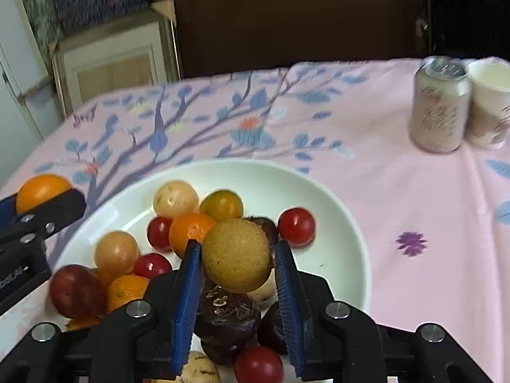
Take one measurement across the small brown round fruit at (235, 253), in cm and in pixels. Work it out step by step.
Physical span ≈ 2.8 cm
Opposite edges: (230, 219), (242, 292)
Span in pixels = √((242 − 230)² + (292 − 219)²) = 74 px
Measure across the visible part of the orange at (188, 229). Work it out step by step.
Physical span ≈ 3.6 cm
Opposite edges: (173, 250), (201, 213)
Span in pixels = √((201 − 173)² + (250 − 213)²) = 46 px
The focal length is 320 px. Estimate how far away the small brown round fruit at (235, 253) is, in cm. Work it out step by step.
Distance = focal length × physical span / span in pixels = 320 × 2.8 / 74 = 12.1 cm
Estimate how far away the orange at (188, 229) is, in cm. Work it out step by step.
Distance = focal length × physical span / span in pixels = 320 × 3.6 / 46 = 25.0 cm
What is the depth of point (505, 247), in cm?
19.3
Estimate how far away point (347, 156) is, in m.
0.33
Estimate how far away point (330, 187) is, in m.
0.30
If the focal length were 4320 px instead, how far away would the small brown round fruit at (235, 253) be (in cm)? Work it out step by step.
Distance = focal length × physical span / span in pixels = 4320 × 2.8 / 74 = 163.5 cm
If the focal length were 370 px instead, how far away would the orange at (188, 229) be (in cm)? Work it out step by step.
Distance = focal length × physical span / span in pixels = 370 × 3.6 / 46 = 29.0 cm
